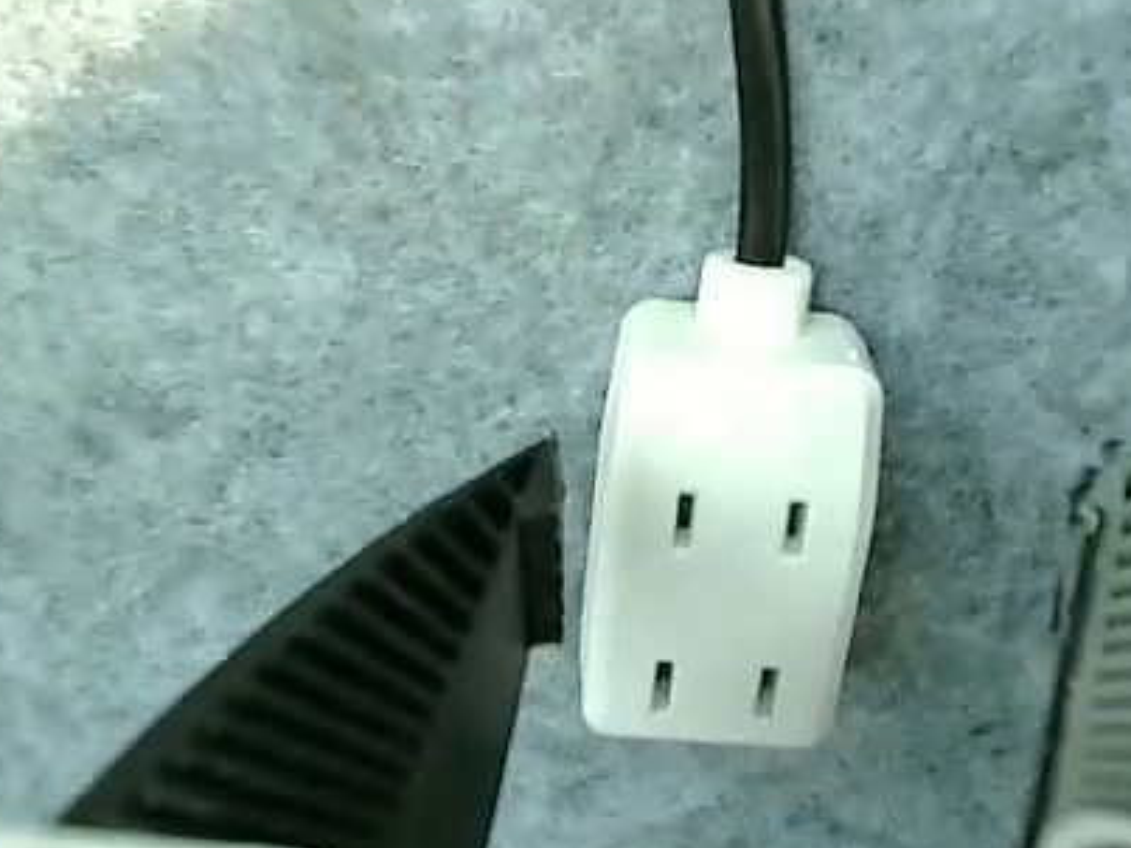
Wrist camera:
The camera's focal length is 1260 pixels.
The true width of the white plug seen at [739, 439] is 29 mm.
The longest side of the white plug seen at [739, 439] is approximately 52 mm.
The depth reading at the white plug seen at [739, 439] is 127 mm.
